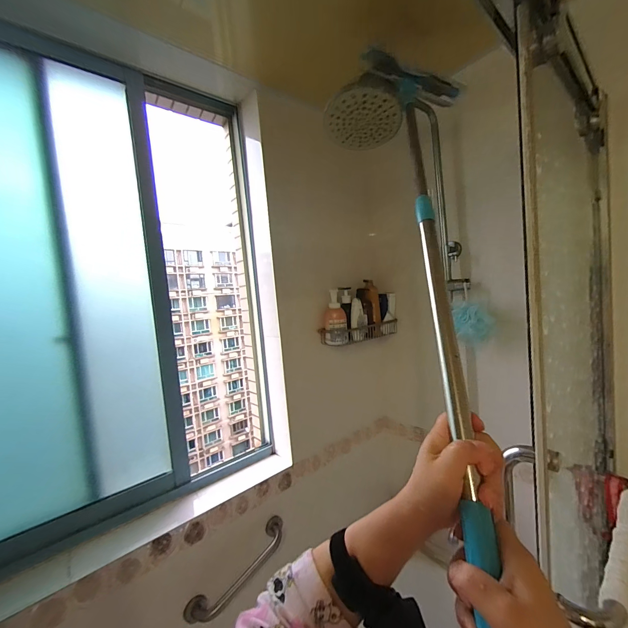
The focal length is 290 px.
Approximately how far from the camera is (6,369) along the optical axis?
0.900 meters

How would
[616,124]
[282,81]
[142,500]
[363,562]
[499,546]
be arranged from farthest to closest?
[282,81]
[142,500]
[616,124]
[363,562]
[499,546]

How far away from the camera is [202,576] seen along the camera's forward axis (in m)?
0.832

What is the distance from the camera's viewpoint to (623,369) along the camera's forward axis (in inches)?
30.10

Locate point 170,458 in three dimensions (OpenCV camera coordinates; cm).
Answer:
(-45.2, 45.4, 91.4)

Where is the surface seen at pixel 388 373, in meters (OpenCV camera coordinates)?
(0.358, 0.283, 1.393)

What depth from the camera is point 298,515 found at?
1305 millimetres

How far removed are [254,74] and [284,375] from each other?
3.593 feet

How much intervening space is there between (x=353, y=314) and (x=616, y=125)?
861 mm

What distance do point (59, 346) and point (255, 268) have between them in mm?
737

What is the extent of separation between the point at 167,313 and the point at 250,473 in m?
0.640

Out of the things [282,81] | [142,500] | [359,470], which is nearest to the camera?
[142,500]

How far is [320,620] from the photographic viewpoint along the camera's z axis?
0.965ft

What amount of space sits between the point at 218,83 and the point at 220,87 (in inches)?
0.57

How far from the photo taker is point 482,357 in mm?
1008

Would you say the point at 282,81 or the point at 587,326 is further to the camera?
the point at 282,81

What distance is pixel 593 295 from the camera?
0.763 m

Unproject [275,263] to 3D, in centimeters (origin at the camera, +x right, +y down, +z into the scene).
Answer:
(-13.4, -17.7, 102.3)

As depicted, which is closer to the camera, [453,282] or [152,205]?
[152,205]

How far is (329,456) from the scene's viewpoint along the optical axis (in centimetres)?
113.4

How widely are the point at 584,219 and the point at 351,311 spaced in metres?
0.718

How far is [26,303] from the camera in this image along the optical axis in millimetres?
795
